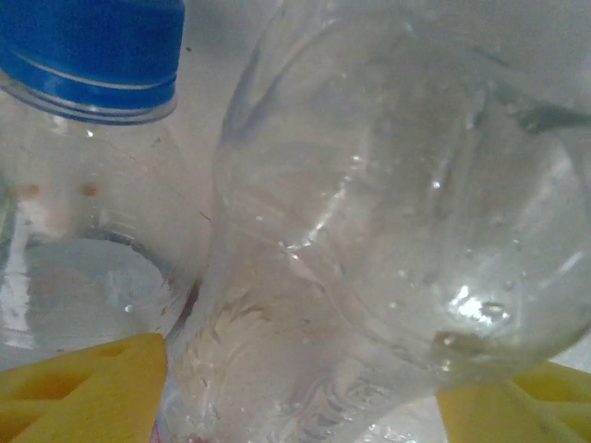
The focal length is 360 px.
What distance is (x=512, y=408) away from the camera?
0.200 feet

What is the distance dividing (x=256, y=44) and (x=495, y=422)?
94mm

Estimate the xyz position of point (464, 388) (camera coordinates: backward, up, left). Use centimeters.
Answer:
(-7.7, -3.6, -3.7)

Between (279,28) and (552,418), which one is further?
(279,28)

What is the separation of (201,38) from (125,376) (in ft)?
0.261

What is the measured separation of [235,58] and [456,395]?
95mm

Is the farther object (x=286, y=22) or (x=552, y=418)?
(x=286, y=22)

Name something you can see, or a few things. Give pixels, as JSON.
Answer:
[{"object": "clear bottle", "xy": [388, 185]}]

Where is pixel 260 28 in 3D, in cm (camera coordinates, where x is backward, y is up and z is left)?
(-8.5, 4.6, 0.8)

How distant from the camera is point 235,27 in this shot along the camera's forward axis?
8.6cm

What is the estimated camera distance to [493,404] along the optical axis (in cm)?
6.6

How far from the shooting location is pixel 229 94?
0.316ft

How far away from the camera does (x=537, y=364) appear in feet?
0.240

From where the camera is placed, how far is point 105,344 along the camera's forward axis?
0.271 feet

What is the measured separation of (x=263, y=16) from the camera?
3.28 inches

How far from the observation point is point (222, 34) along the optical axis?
88 mm

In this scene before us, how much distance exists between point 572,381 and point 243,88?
0.315 ft

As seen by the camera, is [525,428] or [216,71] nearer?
[525,428]
